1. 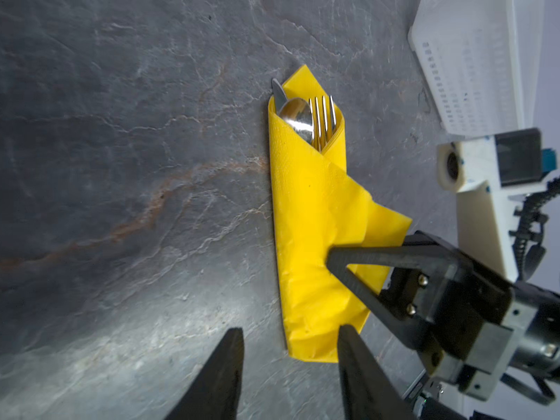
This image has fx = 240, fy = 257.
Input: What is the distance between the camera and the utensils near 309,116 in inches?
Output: 7
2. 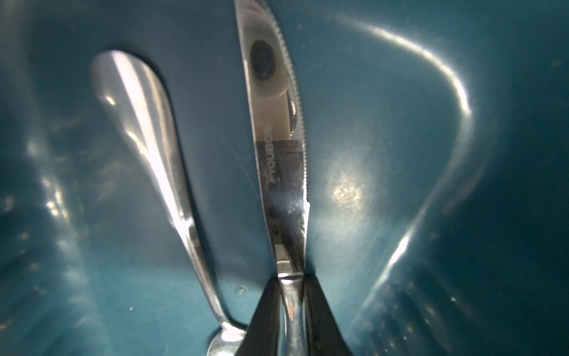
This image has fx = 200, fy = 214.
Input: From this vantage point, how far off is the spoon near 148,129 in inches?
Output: 2
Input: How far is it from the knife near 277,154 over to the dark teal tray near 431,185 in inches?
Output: 2
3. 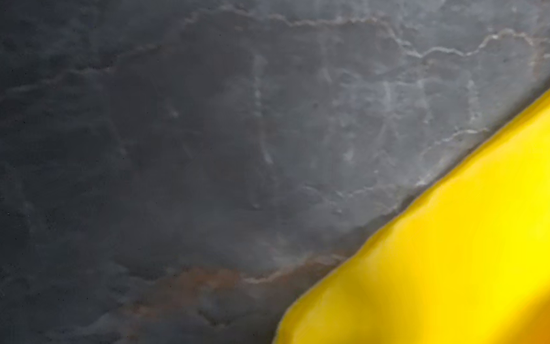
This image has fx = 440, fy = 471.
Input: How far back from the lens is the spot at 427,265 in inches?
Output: 4
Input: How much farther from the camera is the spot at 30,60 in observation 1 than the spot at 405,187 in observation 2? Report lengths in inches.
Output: 1
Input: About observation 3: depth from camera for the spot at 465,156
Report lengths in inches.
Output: 4
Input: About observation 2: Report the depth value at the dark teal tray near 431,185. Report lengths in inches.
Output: 3
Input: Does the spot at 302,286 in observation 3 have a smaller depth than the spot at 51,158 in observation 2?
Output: No.
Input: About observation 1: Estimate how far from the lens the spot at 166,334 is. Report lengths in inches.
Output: 5
